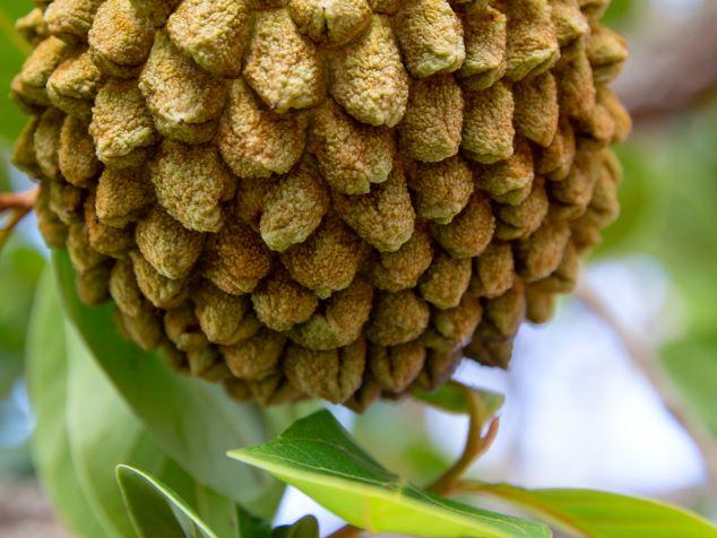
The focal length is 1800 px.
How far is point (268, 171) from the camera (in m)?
0.372
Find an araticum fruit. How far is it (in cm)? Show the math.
Location: (324, 112)
Opposite edges: (29, 58), (616, 166)
Size in the image = √((616 - 29)² + (166 - 58)²) = 597 px
Real size ≈ 12.7 cm
Distance from the camera = focal length · real size / size in the image = 1800 · 12.7 / 597 = 38.3 cm
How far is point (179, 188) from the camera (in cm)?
37.5
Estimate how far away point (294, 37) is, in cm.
37.3
